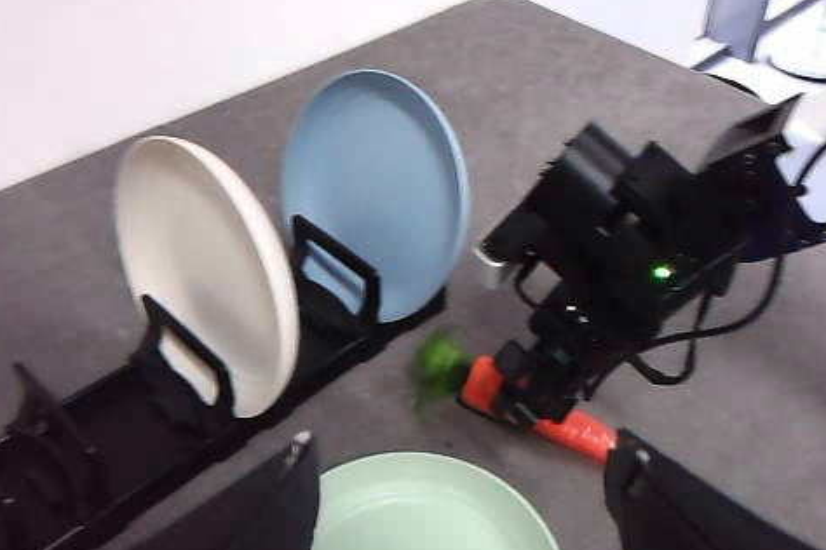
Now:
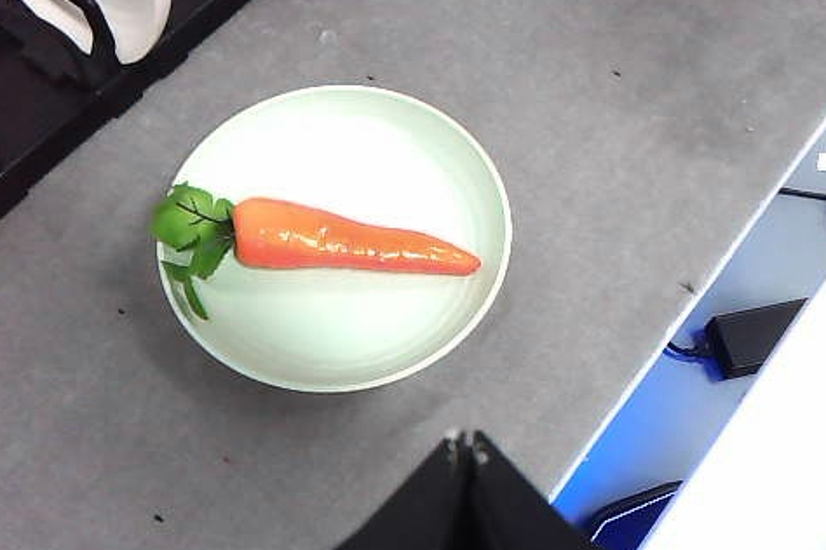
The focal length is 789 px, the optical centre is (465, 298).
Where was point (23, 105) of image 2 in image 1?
[142, 444]
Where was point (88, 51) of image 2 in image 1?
[209, 403]
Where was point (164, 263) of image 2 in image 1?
out of view
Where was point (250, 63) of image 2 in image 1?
[343, 422]
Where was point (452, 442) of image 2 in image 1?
on the gripper
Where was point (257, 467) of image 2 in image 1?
out of view
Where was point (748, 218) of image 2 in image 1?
out of view
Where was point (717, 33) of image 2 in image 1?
[769, 435]
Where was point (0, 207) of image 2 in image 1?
[99, 539]
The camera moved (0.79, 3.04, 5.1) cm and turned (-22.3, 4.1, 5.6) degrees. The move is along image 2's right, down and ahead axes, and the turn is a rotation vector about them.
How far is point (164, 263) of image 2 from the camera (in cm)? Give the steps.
Same point in image 1: out of view, so can't triangulate
Depth by eye ≈ 44.2 cm
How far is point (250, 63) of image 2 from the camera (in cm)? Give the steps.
Same point in image 1: (343, 422)
Lens distortion: small
With the camera's turn undone = (343, 422) rotated by (22.3, -4.1, -5.6) degrees = (280, 125)
Shift in y = 125 - 63 = 62 px
Pixels from centre = 125 - 298 = -173 px
Depth = (focal length · move down - pixels from centre · move ahead) / shift = (789 · 3.04 - (-173) · 5.1) / 62 = (2398.56 - (-882.3)) / 62 = 3280.86 / 62 = 52.9 cm
